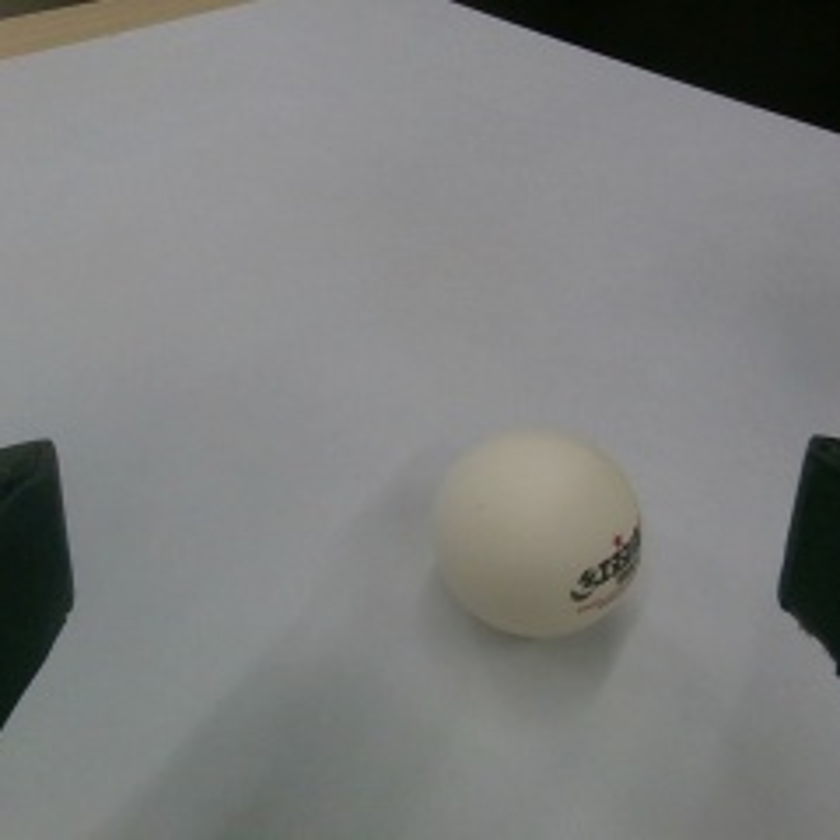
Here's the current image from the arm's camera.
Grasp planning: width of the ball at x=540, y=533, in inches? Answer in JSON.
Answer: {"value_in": 1.4}
